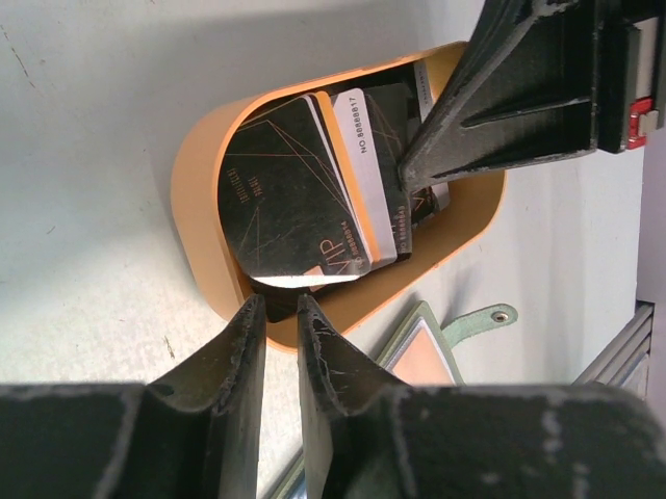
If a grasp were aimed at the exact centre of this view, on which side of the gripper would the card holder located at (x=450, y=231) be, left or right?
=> right
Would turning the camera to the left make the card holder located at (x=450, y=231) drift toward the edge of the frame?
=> yes
